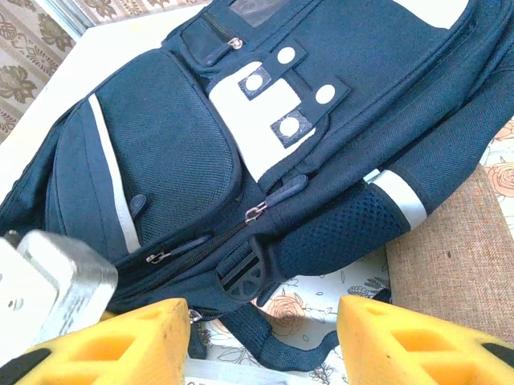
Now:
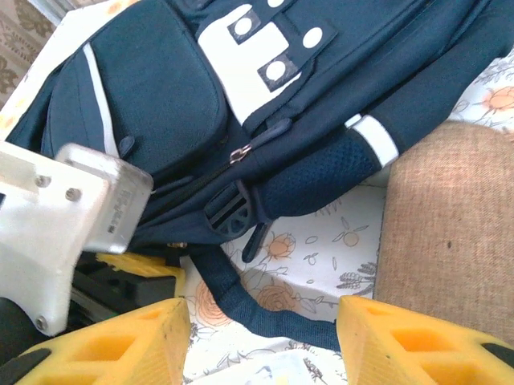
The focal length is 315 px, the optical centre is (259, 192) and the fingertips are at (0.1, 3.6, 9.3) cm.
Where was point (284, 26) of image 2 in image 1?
[295, 82]
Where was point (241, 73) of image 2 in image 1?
[254, 129]
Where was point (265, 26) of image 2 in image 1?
[276, 83]
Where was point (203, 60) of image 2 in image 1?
[214, 115]
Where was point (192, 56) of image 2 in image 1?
[202, 111]
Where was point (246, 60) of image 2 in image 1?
[258, 116]
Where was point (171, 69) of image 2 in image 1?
[181, 123]
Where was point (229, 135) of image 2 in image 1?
[244, 192]
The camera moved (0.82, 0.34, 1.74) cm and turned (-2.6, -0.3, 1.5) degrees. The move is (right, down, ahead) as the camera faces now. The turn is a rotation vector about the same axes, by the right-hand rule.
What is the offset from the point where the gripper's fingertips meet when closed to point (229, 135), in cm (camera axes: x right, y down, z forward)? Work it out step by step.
Same point in image 1: (244, 192)
Lens distortion: too large to triangulate
Depth by eye ≈ 22.2 cm
Right of the camera = (x - centre x) · depth / focal length = (229 - 259) · 22.2 / 315 = -2.1 cm
Down from the camera = (y - centre y) · depth / focal length = (135 - 192) · 22.2 / 315 = -4.0 cm
From the fingertips = (right, down, depth) - fingertips = (-2.1, -4.0, 22.2) - (0.1, 3.6, 9.3) = (-2.2, -7.6, 12.9) cm
If I closed now, would that point be between the fingertips? no
